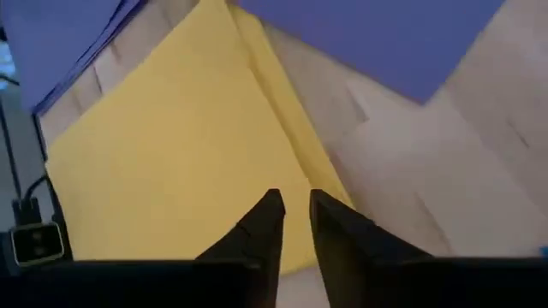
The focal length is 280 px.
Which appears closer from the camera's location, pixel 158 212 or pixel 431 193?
pixel 431 193

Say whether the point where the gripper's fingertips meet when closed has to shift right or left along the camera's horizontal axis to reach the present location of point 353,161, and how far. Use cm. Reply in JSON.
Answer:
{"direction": "right", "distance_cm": 4.2}

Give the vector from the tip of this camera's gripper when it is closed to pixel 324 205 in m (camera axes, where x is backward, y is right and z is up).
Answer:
(0.022, 0.006, 0.003)

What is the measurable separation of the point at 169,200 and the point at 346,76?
0.609 feet

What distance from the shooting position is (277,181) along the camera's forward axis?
20.4 centimetres

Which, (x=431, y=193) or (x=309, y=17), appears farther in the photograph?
(x=309, y=17)

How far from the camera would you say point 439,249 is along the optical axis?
15.7 cm

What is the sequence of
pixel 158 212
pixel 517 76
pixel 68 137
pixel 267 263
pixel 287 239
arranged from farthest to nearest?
pixel 68 137, pixel 158 212, pixel 287 239, pixel 517 76, pixel 267 263

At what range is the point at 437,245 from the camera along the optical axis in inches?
6.18

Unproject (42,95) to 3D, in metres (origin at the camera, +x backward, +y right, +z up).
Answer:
(-0.366, -0.306, 0.079)

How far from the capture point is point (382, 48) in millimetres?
175

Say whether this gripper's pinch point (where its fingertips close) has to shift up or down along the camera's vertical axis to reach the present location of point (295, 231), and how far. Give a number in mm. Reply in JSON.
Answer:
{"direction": "down", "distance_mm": 35}

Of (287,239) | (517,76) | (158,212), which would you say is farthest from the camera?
(158,212)

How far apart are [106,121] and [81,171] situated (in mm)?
71

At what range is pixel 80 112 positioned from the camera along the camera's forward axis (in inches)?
13.19

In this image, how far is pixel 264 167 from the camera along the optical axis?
209mm

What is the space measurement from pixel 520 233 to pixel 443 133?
0.206 feet

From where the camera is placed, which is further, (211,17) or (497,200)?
(211,17)

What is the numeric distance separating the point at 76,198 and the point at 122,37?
193mm

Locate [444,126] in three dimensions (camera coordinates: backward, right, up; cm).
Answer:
(-15.7, 9.9, 1.6)

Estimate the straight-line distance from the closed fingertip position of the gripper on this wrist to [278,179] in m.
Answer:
0.10

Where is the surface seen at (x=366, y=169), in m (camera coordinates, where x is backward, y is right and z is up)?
(-0.177, 0.060, -0.010)

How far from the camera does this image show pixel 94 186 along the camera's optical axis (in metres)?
0.31

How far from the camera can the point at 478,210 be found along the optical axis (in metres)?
0.15

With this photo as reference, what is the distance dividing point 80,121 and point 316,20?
0.972 feet

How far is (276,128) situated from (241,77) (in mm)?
54

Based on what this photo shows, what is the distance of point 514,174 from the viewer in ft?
0.47
